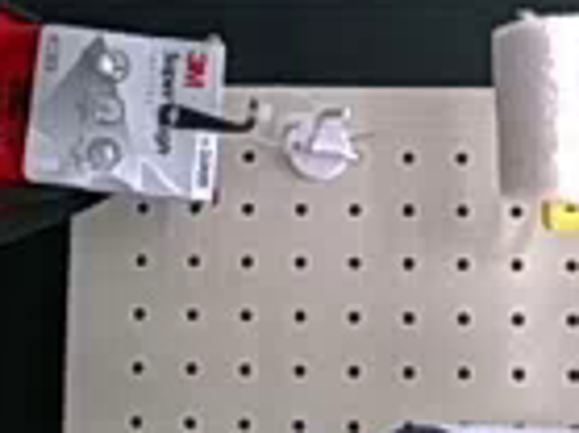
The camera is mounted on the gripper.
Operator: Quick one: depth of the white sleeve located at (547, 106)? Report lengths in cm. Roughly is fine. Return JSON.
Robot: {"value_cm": 40}
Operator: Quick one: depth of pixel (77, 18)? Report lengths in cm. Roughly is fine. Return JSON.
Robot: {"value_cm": 53}
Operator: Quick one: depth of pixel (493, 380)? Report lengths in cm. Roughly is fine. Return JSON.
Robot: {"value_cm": 48}
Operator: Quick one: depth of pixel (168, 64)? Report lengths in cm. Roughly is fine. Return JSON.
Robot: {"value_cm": 42}
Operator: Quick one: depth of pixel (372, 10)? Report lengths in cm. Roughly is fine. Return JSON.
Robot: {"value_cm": 54}
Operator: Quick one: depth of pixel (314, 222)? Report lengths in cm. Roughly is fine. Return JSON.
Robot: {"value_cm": 49}
